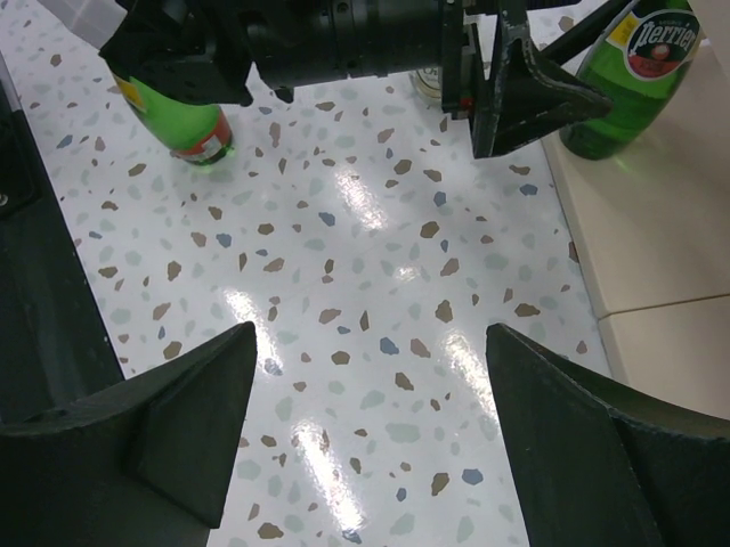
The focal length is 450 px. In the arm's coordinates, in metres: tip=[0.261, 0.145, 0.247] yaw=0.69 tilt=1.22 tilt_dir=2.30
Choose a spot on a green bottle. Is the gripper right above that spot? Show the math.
Green bottle: at (640, 62)
Where the gripper would land: (405, 396)
Gap right in the image ~ 0.163 m
Gap up in the image ~ 0.194 m
Image right, in the arm's axes = (cos(yaw), sin(yaw)) = (cos(0.69), sin(0.69)) = (0.771, 0.637)
Image up, in the arm's axes = (-sin(yaw), cos(yaw)) = (-0.637, 0.771)
Move = gap right * image right + gap up * image up = 0.163 * (0.771, 0.637) + 0.194 * (-0.637, 0.771) = (0.002, 0.253) m
New position = tip + move = (0.261, 0.145) + (0.002, 0.253) = (0.263, 0.398) m
Distance to move = sqrt(0.002**2 + 0.253**2) = 0.253 m
Lined up (within 0.02 m)? 0.253 >= 0.02, so no
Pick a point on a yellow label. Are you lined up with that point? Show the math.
Yellow label: at (130, 91)
Where the gripper would land: (405, 396)
Gap right in the image ~ -0.212 m
Gap up in the image ~ 0.232 m
Image right, in the arm's axes = (cos(yaw), sin(yaw)) = (cos(0.69), sin(0.69)) = (0.771, 0.637)
Image up, in the arm's axes = (-sin(yaw), cos(yaw)) = (-0.637, 0.771)
Move = gap right * image right + gap up * image up = -0.212 * (0.771, 0.637) + 0.232 * (-0.637, 0.771) = (-0.311, 0.044) m
New position = tip + move = (0.261, 0.145) + (-0.311, 0.044) = (-0.050, 0.189) m
Distance to move = sqrt((-0.311)**2 + 0.044**2) = 0.314 m
Lined up (within 0.02 m)? 0.314 >= 0.02, so no
